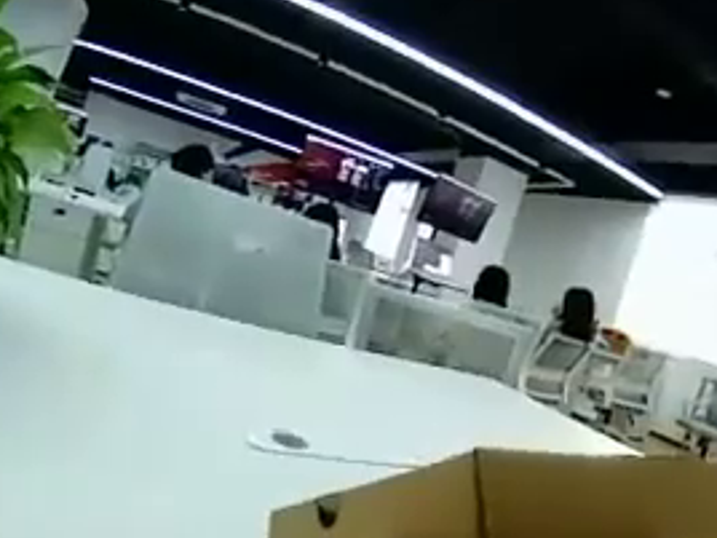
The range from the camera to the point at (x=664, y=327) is 4.83 meters.
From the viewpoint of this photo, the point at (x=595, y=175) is 5.46 meters away.
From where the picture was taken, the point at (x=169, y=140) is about 6.20 meters away.
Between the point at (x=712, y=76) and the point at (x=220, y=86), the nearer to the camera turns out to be the point at (x=712, y=76).
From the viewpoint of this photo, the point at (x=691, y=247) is 4.85 meters away.
